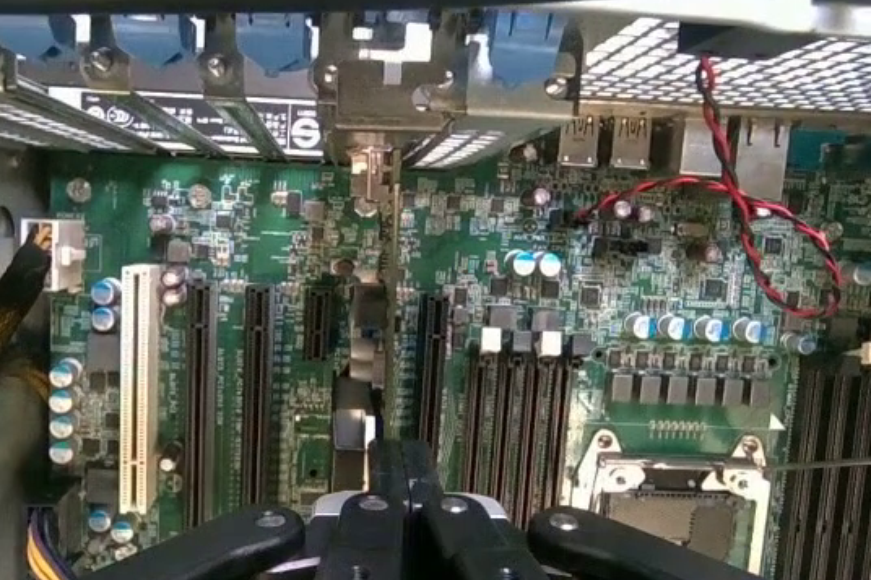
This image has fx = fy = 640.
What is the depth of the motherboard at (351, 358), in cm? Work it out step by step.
Physical size: about 27.6 cm
Opposite edges: (52, 356), (808, 363)
Apparent size = sqrt((808 - 52)^2 + (363 - 356)^2) = 756 px
Depth = focal length * physical size / apparent size = 640 * 27.6 / 756 = 23.4 cm
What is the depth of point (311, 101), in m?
0.120
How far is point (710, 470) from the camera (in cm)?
23.3
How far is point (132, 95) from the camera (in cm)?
11.9
